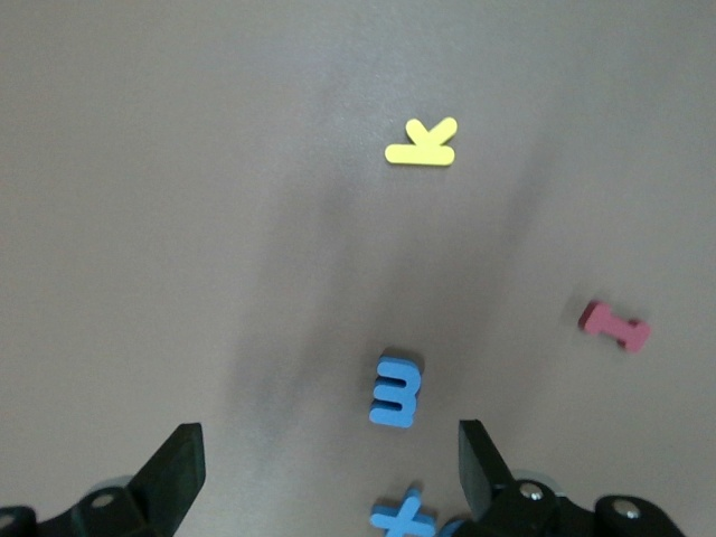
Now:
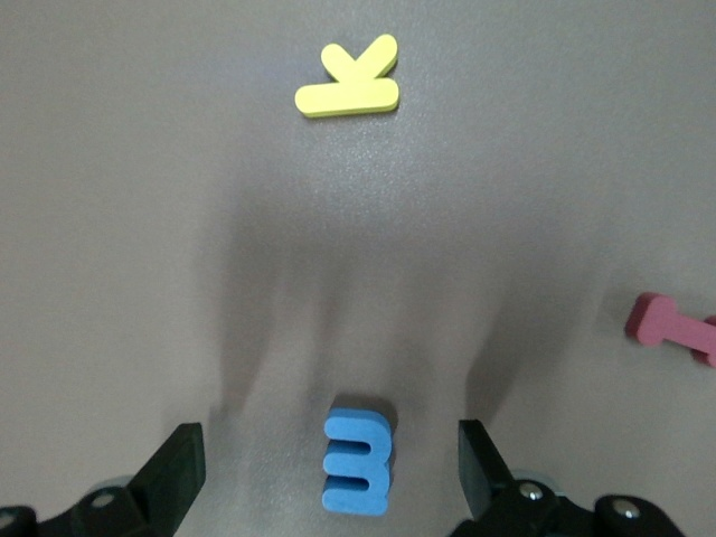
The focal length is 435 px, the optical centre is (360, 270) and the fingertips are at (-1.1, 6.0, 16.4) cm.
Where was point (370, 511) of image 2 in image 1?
[401, 424]
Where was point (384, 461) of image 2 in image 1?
[414, 393]
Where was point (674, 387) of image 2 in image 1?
[603, 363]
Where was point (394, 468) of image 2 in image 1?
[419, 398]
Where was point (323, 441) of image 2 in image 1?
[374, 376]
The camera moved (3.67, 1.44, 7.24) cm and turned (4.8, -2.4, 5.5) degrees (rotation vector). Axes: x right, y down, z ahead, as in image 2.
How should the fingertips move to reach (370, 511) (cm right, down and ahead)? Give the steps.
Match in image 1: (401, 424)
Lens distortion: small
With the camera's turn undone = (401, 424) rotated by (-4.8, 2.4, -5.5) degrees = (438, 462)
Parallax in x = 438 - 370 = 68 px
Pixels from centre = 438 - 360 = 78 px
Depth = (focal length * move right - pixels from centre * move ahead) / parallax = (435 * 3.67 - 78 * 7.24) / 68 = (1596.45 - 564.72) / 68 = 1031.73 / 68 = 15.2 cm
Right of the camera = (x - centre x) * depth / focal length = (370 - 360) * 15.2 / 435 = 0.3 cm
Down from the camera = (y - centre y) * depth / focal length = (511 - 270) * 15.2 / 435 = 8.4 cm
Offset = (right, down, depth) - fingertips = (0.3, 8.4, 15.2) - (-1.1, 6.0, 16.4) = (1.4, 2.4, -1.2) cm
Between the fingers? no
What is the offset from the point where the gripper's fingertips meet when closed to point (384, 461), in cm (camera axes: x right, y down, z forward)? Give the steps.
Match in image 1: (414, 393)
Lens distortion: small
With the camera's turn undone = (414, 393) rotated by (-4.8, 2.4, -5.5) degrees = (448, 427)
Parallax in x = 448 - 384 = 64 px
Pixels from centre = 448 - 360 = 88 px
Depth = (focal length * move right - pixels from centre * move ahead) / parallax = (435 * 3.67 - 88 * 7.24) / 64 = (1596.45 - 637.12) / 64 = 959.33 / 64 = 15.0 cm
Right of the camera = (x - centre x) * depth / focal length = (384 - 360) * 15.0 / 435 = 0.8 cm
Down from the camera = (y - centre y) * depth / focal length = (461 - 270) * 15.0 / 435 = 6.6 cm
Offset = (right, down, depth) - fingertips = (0.8, 6.6, 15.0) - (-1.1, 6.0, 16.4) = (1.9, 0.6, -1.4) cm
Between the fingers? yes
